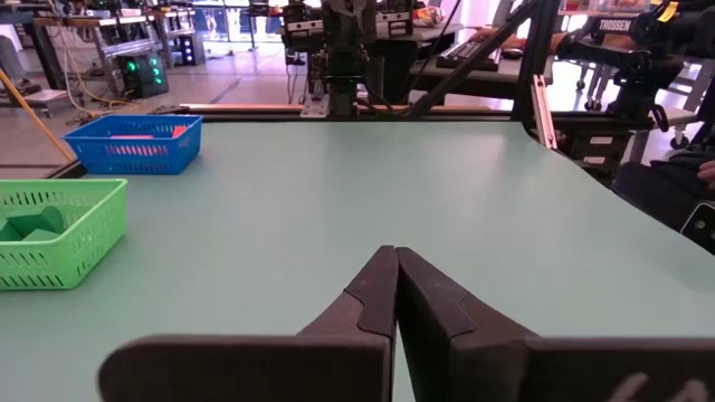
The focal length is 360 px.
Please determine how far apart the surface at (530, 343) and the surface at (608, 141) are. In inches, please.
approximately 35.1 inches
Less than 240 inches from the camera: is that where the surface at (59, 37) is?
yes
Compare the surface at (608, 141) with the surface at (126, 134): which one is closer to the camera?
the surface at (126, 134)
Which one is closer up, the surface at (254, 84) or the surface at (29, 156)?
the surface at (29, 156)
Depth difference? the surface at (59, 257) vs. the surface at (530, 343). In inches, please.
approximately 10.0 inches
